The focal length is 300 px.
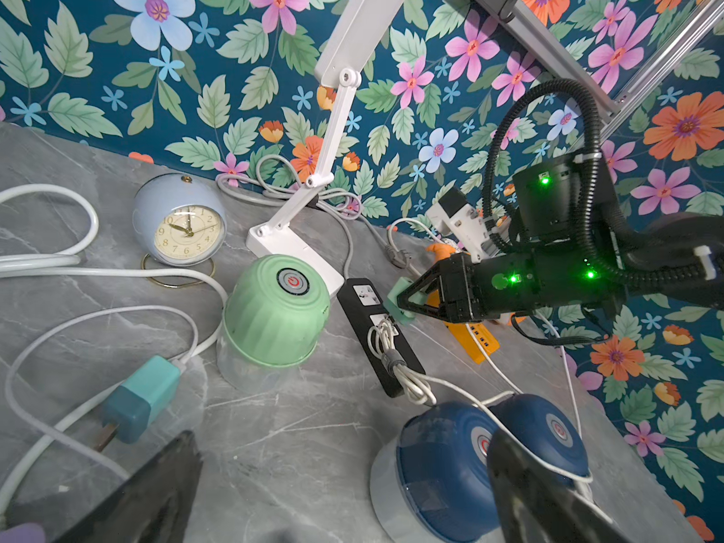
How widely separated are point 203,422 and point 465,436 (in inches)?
8.37

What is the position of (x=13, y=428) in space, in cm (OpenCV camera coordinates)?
(-23.2, 9.8, 19.0)

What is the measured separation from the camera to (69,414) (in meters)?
0.207

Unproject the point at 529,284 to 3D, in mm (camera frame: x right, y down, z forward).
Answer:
(158, 12, 295)

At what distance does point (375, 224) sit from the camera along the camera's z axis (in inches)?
27.62

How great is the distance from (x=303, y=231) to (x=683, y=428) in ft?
2.513

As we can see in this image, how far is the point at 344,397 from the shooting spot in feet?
1.102

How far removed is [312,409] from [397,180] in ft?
1.551

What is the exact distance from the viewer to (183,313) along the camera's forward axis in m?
0.302

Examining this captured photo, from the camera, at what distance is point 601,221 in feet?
0.859

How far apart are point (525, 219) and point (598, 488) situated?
0.423 m

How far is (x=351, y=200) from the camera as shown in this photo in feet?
2.053

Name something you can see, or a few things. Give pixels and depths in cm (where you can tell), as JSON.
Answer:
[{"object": "clock", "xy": [180, 226], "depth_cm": 29.4}, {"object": "green grinder", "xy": [276, 320], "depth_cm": 23.2}, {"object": "teal adapter", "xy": [141, 400], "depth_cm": 20.4}, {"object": "bundled white cable", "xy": [399, 371]}]

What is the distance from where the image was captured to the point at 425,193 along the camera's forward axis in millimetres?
690

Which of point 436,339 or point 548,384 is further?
point 548,384

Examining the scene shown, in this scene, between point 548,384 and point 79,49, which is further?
point 548,384

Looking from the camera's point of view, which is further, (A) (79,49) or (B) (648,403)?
(B) (648,403)

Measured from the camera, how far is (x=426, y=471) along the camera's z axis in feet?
0.743
